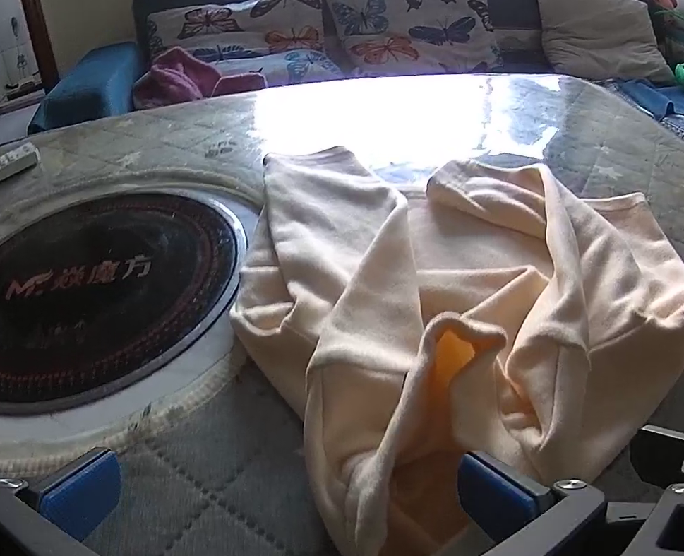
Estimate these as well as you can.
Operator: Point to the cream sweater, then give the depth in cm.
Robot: (470, 281), 28.2 centimetres
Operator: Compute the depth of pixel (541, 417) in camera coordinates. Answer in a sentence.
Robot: Seen from the camera, pixel (541, 417) lies at a depth of 17.9 centimetres.
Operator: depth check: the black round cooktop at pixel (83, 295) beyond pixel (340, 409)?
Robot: Yes.
